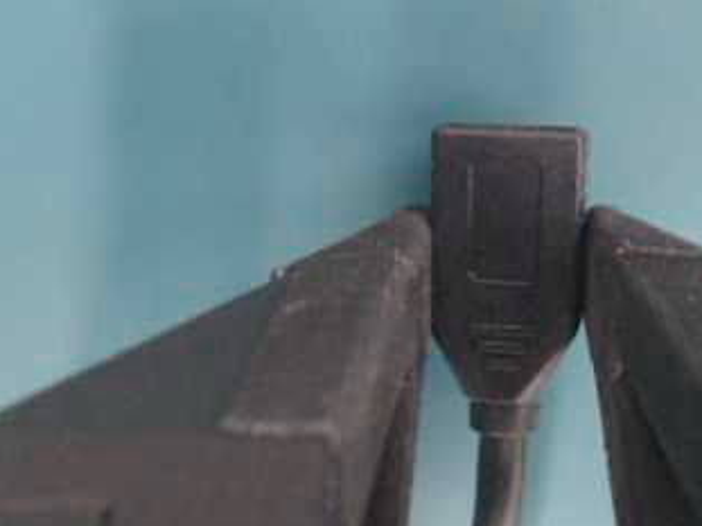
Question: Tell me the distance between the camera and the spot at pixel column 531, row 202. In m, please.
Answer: Its depth is about 0.157 m.

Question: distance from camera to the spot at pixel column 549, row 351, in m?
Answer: It's about 0.158 m away.

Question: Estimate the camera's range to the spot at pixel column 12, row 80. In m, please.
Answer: About 0.168 m.

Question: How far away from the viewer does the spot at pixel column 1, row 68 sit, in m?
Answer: About 0.167 m from the camera.

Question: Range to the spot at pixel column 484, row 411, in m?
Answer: Maybe 0.162 m.

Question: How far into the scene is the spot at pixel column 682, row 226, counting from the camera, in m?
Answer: Approximately 0.165 m.

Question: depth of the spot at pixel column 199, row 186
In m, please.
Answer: That's 0.168 m.

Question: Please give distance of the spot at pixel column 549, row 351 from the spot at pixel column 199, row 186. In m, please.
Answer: Straight line: 0.045 m.

